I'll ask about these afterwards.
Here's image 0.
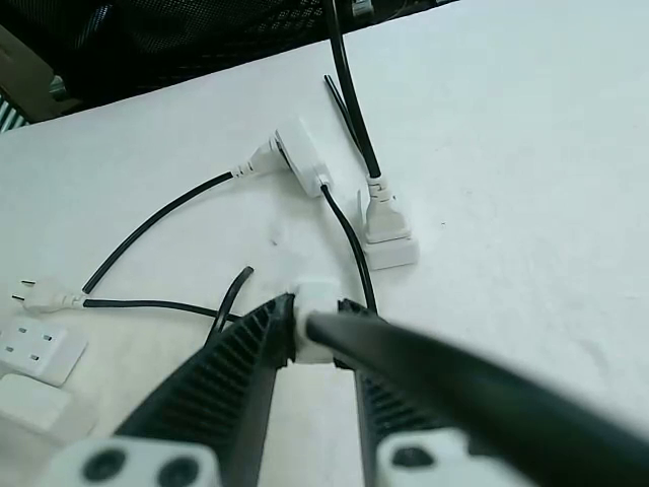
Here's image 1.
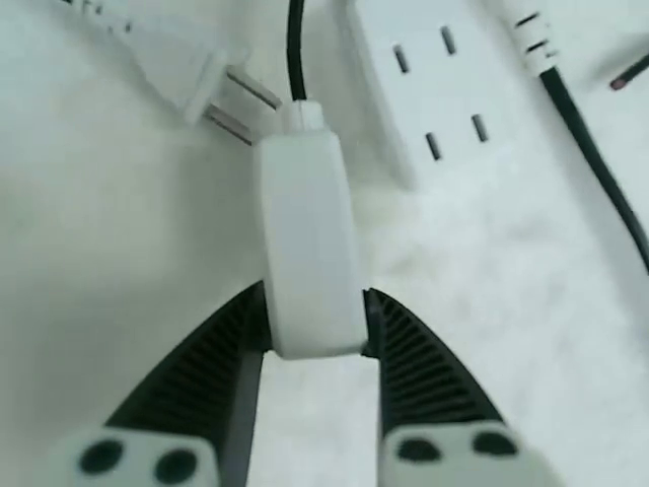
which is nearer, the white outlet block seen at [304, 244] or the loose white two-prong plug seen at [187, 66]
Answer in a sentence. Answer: The white outlet block is nearer the lens.
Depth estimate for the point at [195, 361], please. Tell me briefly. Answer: Approximately 99 millimeters.
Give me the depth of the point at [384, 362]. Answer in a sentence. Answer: The depth is 99 millimeters.
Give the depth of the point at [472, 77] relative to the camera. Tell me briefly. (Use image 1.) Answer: Roughly 120 millimeters from the viewpoint.
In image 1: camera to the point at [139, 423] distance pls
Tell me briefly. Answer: Approximately 82 millimeters.
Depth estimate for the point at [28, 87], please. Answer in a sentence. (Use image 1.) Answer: I'd estimate 148 millimeters.
